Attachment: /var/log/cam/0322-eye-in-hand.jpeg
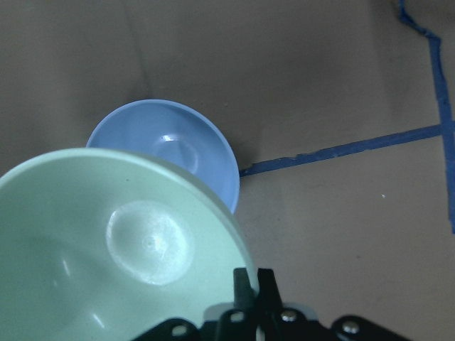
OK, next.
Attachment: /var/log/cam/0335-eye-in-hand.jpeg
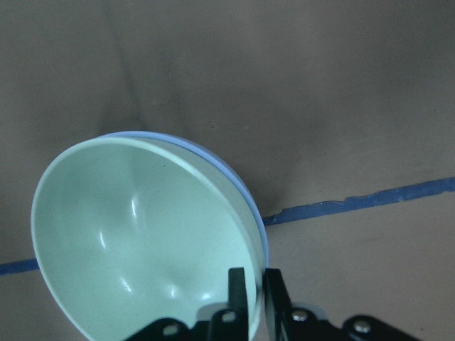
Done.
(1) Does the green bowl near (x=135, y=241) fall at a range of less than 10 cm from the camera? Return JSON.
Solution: {"estimate": false}
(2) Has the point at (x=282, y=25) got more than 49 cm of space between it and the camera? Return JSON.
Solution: {"estimate": false}
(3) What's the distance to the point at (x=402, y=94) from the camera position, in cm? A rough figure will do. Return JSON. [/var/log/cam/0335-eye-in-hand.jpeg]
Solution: {"estimate_cm": 20}
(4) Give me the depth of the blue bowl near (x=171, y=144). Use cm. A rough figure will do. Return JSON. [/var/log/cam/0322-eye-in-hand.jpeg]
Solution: {"estimate_cm": 31}
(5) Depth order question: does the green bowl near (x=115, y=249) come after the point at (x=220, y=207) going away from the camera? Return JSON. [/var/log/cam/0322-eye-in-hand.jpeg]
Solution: {"estimate": true}
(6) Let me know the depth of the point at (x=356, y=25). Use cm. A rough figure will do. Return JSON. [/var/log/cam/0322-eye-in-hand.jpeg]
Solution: {"estimate_cm": 28}
